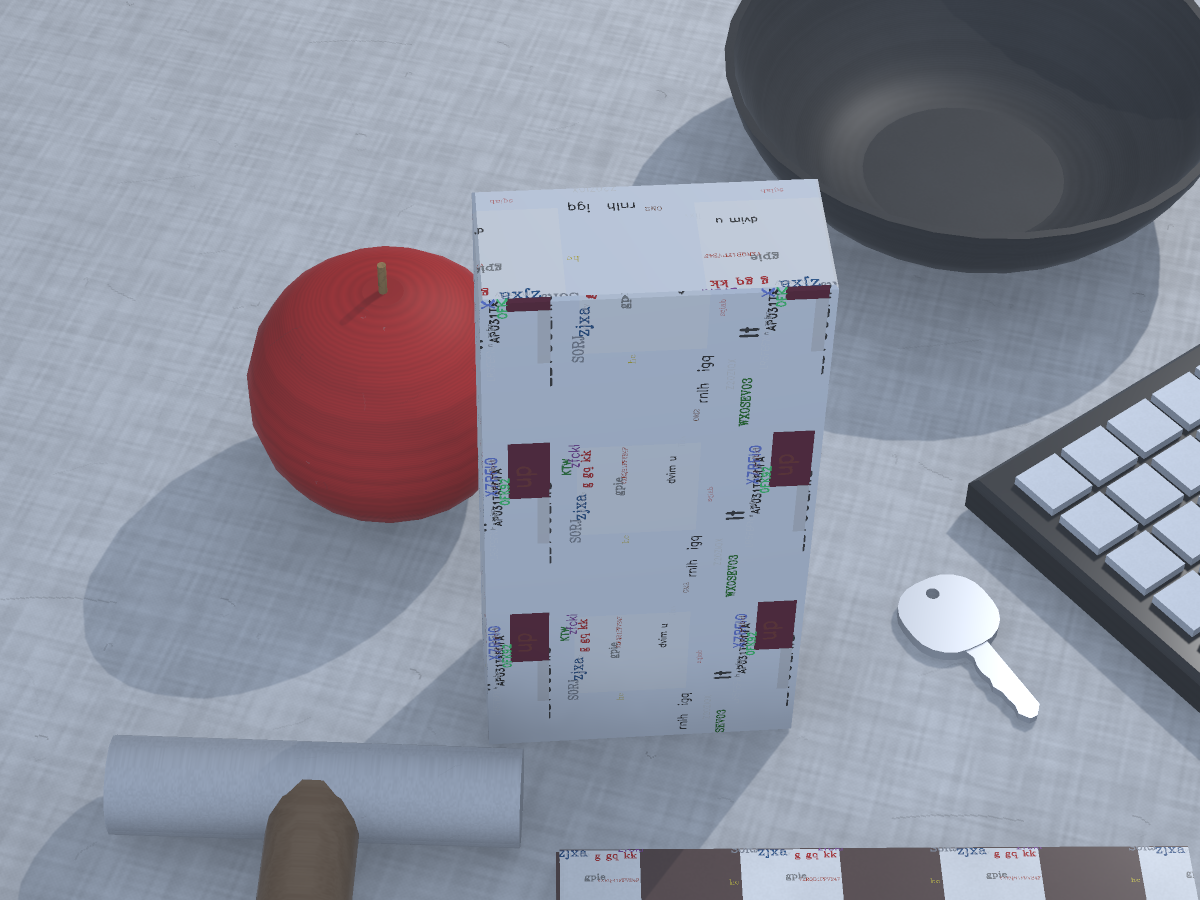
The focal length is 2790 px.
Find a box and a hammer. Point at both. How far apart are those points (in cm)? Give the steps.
Box: pixel (648, 452), depth ≈ 69.2 cm
Hammer: pixel (313, 800), depth ≈ 73.2 cm
Offset across the image ≈ 12.6 cm
Depth offset = 73.2 − 69.2 = 4.0 cm
Distance = √(offset across the image² + depth offset²) = √(12.6² + 4.0²) = 13.2 cm
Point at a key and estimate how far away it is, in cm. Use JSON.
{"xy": [962, 633], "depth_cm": 80.2}
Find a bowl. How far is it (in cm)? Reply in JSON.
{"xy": [975, 120], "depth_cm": 95.5}
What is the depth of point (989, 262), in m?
0.863
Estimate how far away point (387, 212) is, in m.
0.924
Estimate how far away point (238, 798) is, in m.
0.736
